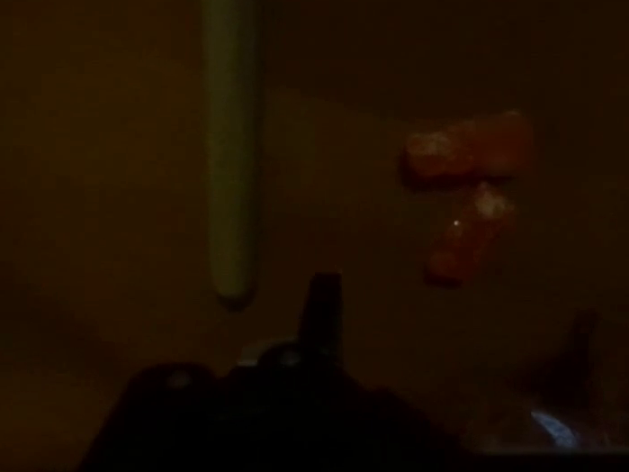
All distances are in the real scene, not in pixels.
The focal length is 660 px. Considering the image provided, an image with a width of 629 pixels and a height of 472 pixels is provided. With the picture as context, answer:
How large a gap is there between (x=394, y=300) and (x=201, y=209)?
0.194 ft

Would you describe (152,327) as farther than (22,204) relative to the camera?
Yes

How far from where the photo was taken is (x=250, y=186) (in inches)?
6.21

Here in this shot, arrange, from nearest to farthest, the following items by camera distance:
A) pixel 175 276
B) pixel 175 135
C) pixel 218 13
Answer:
pixel 218 13 → pixel 175 135 → pixel 175 276

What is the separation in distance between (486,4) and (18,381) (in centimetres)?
16.2

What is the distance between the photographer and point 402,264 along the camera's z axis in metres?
0.177

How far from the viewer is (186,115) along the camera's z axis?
0.152 metres

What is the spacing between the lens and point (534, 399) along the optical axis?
0.687 ft

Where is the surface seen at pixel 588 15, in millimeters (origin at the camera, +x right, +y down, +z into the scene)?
(60, -49, 139)

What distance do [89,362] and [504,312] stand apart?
11.9cm

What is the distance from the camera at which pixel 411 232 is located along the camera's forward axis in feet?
0.562

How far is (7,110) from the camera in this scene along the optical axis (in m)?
0.150

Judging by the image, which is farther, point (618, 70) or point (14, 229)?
point (14, 229)

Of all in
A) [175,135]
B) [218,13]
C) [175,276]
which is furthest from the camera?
[175,276]

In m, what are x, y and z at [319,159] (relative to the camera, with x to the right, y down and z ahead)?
(0.001, -0.018, 0.158)

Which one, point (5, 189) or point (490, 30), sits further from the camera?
point (5, 189)

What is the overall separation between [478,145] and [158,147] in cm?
7.5

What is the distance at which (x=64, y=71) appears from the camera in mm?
145

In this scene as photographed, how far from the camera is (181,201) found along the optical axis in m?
0.164

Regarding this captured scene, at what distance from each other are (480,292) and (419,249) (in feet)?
0.079

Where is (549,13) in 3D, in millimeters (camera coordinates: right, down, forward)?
(51, -49, 139)

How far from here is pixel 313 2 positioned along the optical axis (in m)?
0.137
